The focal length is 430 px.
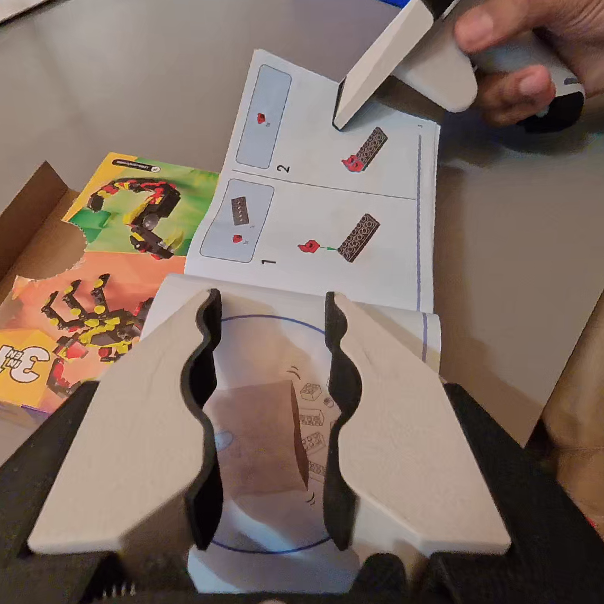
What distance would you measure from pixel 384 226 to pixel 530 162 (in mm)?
162

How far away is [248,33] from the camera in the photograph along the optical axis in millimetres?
393

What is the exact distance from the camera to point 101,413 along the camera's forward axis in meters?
0.082

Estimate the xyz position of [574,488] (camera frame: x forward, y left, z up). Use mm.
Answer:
(238, -151, -106)

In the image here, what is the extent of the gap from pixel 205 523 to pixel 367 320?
6.7cm

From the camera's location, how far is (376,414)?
8.5 cm

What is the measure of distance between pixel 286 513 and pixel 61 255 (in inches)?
7.44

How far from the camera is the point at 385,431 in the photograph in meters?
0.081

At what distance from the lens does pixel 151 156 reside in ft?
0.973

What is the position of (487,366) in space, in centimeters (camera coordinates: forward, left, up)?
(21.7, -9.2, -3.4)

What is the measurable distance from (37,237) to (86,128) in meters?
0.115

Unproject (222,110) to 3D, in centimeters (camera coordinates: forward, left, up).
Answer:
(32.9, 6.1, 14.0)

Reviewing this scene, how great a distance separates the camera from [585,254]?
263 mm

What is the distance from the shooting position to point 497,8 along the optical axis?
230 mm

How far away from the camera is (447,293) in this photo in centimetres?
24.2

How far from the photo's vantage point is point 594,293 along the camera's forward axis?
9.77 inches
